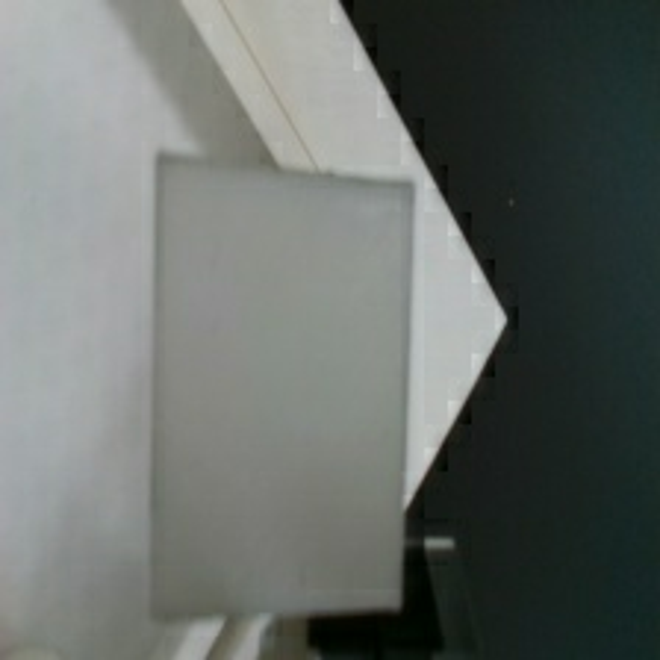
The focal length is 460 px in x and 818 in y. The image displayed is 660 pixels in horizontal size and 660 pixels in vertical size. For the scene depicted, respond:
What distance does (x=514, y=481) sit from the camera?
0.167 m

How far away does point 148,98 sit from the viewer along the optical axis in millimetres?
139

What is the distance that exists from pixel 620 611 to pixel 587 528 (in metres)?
0.025

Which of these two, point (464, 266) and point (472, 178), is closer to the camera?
point (464, 266)

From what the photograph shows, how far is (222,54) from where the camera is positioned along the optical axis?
114mm

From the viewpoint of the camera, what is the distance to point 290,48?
0.115m

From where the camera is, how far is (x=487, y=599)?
17.2cm

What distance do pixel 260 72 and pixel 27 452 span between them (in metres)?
0.102

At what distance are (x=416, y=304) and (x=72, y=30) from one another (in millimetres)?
108

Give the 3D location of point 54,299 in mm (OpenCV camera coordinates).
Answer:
(-85, -4, 143)

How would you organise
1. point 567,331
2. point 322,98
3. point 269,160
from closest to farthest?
point 322,98 < point 269,160 < point 567,331

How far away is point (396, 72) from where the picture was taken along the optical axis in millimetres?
147

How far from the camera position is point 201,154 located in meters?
0.141

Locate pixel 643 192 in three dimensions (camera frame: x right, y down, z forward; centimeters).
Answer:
(10.6, -2.5, 16.0)

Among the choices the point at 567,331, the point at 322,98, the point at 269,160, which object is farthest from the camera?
the point at 567,331

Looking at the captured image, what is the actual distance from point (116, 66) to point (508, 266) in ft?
0.421

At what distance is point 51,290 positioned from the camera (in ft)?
0.466

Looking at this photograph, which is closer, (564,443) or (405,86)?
(405,86)

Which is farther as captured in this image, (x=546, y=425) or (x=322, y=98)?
(x=546, y=425)

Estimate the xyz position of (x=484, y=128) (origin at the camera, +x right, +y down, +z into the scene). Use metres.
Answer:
(0.049, -0.036, 0.152)

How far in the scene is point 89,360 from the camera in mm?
145

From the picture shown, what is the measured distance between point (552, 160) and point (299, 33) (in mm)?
91
